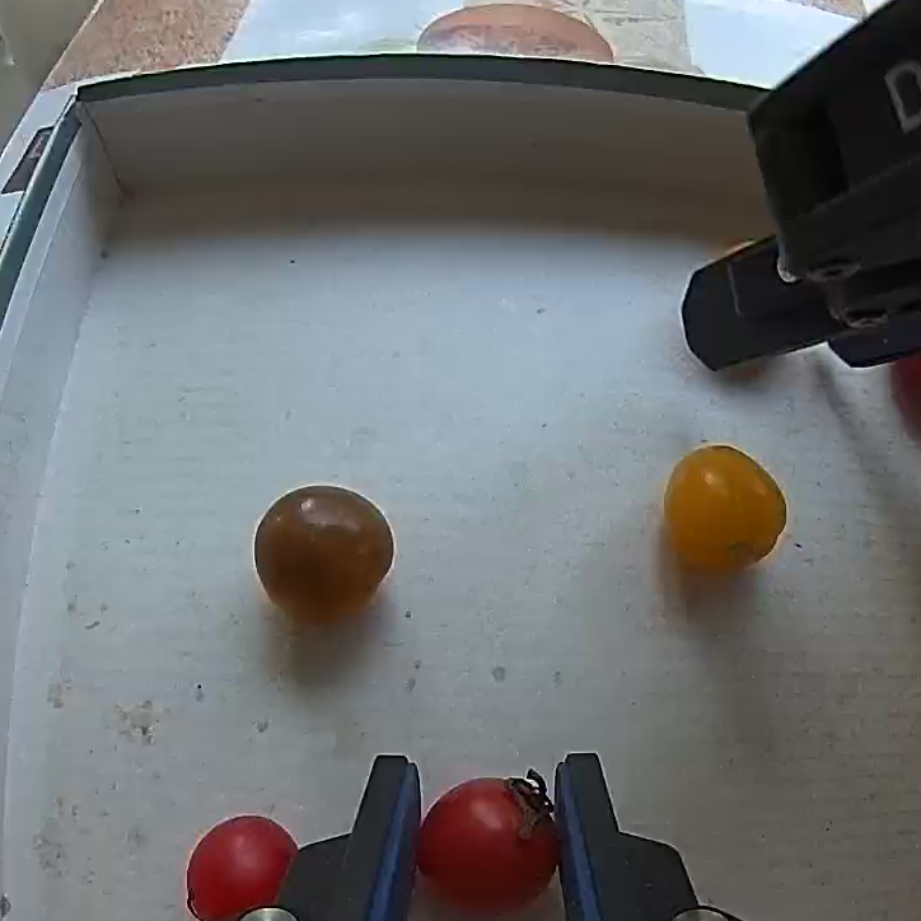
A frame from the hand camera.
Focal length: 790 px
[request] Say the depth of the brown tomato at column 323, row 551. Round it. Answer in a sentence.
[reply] By my estimate, the brown tomato at column 323, row 551 is 12 centimeters from the camera.
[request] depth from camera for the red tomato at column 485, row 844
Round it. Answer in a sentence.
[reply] Looking through the camera, the red tomato at column 485, row 844 is about 11 centimeters away.
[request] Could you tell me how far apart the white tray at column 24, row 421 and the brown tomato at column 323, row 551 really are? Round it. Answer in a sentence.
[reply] The vector from the white tray to the brown tomato at column 323, row 551 has a length of 7 centimeters.
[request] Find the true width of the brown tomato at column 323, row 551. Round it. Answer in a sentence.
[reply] Side to side, the width of the brown tomato at column 323, row 551 is about 2 centimeters.
